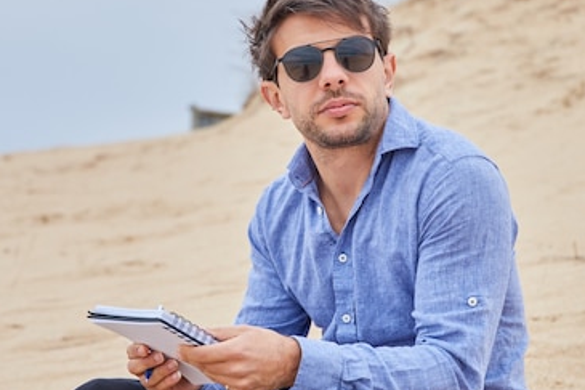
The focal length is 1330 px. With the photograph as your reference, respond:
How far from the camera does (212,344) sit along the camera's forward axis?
2633 millimetres

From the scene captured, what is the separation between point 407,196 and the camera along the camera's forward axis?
9.32 feet

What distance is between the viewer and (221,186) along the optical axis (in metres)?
10.6

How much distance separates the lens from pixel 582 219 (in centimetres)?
715

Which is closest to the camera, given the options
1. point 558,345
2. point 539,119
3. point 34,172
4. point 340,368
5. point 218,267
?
point 340,368

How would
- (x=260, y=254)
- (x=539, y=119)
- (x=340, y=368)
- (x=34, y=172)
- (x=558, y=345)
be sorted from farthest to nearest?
1. (x=34, y=172)
2. (x=539, y=119)
3. (x=558, y=345)
4. (x=260, y=254)
5. (x=340, y=368)

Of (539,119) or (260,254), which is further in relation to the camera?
(539,119)

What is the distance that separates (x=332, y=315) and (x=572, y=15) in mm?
9502

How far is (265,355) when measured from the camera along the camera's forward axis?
2.60 metres

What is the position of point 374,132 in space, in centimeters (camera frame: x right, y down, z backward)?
(18, -14, -297)

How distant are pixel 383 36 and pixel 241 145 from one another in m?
9.18

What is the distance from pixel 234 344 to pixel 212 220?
661 cm

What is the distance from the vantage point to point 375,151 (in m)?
2.99

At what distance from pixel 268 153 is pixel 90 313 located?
903 centimetres

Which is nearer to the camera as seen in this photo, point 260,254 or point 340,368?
point 340,368

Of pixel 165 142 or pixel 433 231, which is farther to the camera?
pixel 165 142

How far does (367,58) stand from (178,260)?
4971 millimetres

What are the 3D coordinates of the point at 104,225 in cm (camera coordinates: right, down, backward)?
(-136, 22, -966)

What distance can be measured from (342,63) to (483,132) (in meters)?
7.40

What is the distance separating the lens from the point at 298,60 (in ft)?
9.97

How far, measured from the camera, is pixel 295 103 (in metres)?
3.06

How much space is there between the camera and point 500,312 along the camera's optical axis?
2.77 meters

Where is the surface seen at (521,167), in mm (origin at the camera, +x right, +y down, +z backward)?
(1533, -183, -8877)
